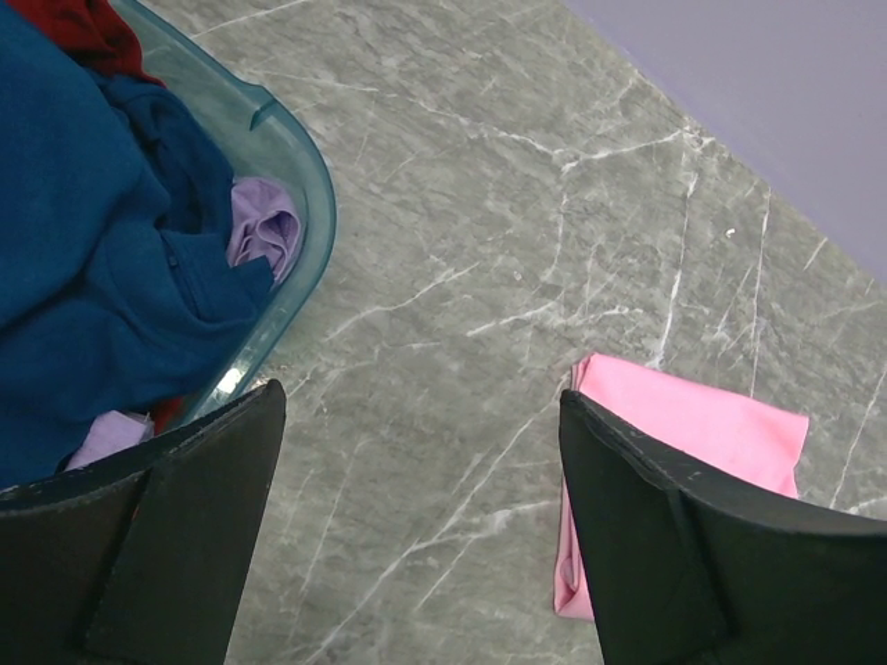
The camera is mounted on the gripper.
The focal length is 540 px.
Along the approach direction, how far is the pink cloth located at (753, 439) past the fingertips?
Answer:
About 142 millimetres
